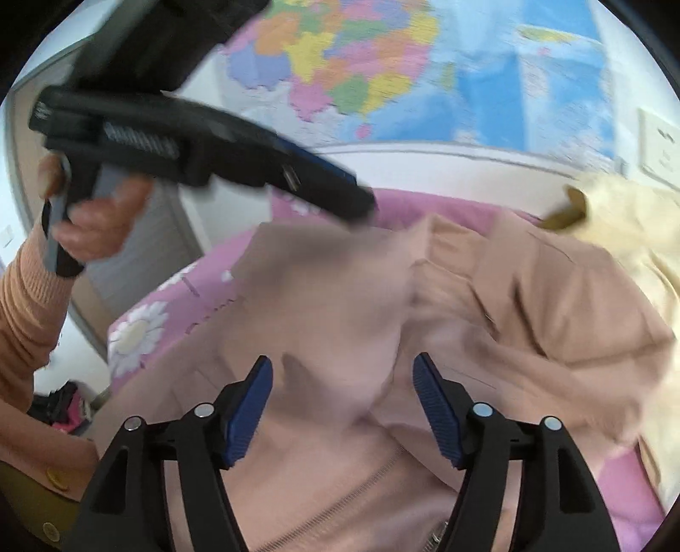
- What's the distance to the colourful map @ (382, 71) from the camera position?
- I'd estimate 31.2 centimetres.
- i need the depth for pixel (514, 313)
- Depth: 21.0 centimetres.
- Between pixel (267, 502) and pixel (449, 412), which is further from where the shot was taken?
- It's pixel (267, 502).
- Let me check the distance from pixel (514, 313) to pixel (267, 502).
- Estimated: 27.5 centimetres.
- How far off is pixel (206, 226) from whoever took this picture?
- It's about 132.4 centimetres away.
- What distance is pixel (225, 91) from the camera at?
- Looks like 56.5 centimetres.
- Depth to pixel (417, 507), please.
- Around 13.9 centimetres.
